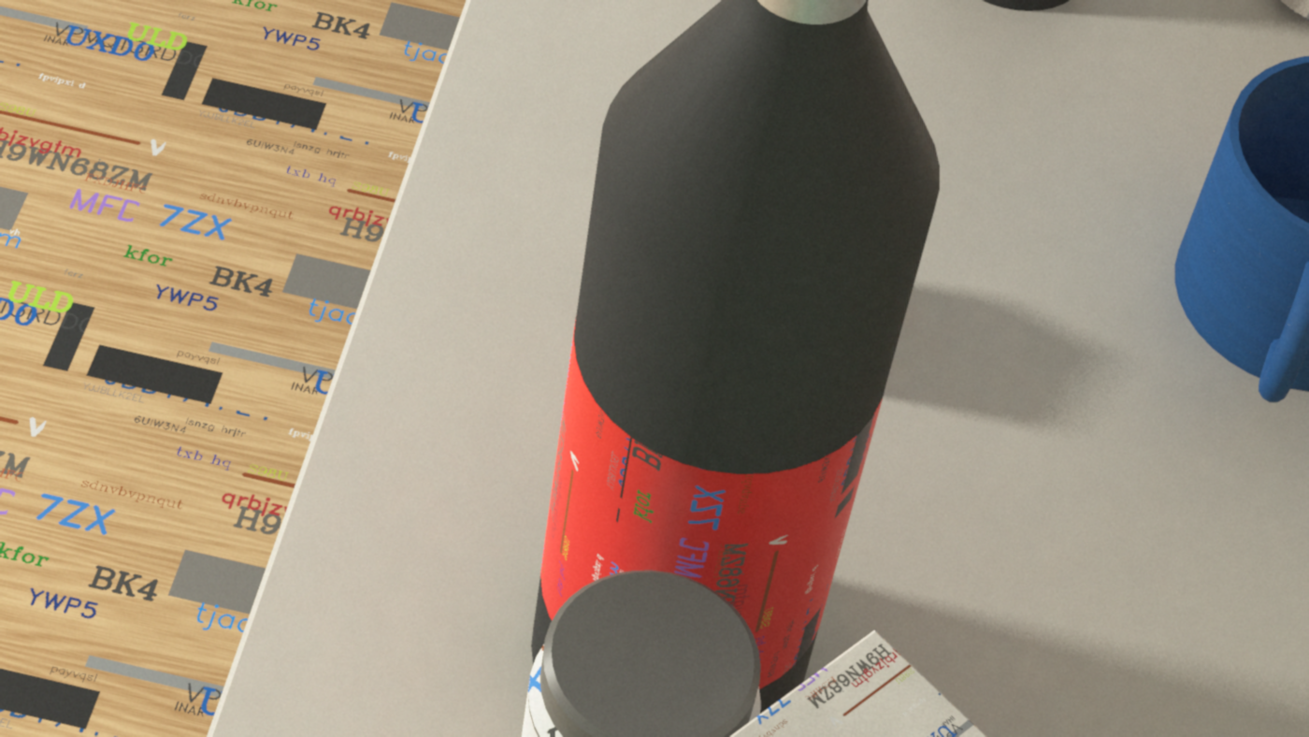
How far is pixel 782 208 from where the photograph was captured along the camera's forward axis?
0.706 metres

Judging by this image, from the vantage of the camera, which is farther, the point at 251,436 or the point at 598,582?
the point at 251,436

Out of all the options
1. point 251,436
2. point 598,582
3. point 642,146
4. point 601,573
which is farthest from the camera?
point 251,436

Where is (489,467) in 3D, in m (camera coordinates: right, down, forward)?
(-0.055, 0.033, 0.960)

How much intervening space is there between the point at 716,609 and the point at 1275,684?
0.835 ft

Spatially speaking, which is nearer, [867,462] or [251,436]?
[867,462]

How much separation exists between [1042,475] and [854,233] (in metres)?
0.290

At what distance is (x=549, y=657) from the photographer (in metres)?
0.756

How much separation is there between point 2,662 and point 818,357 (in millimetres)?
968

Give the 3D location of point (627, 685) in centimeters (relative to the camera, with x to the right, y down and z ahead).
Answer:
(-0.7, 8.2, 75.3)

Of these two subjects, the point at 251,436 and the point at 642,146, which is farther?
the point at 251,436

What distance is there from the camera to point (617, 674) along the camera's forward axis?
75.4cm

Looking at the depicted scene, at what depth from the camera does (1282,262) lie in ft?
3.213

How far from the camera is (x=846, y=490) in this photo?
2.664 feet

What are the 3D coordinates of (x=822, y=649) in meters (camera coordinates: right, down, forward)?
(0.054, 0.090, 0.930)

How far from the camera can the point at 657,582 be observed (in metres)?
0.774

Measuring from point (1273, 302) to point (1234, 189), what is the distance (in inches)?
1.66

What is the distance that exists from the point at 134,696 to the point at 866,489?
2.420 feet

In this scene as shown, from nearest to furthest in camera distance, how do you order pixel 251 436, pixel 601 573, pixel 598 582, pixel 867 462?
1. pixel 598 582
2. pixel 601 573
3. pixel 867 462
4. pixel 251 436

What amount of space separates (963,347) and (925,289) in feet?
0.093

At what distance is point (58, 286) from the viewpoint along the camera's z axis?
1775 millimetres

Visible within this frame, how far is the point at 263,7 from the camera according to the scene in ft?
6.375

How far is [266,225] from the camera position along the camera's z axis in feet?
5.983
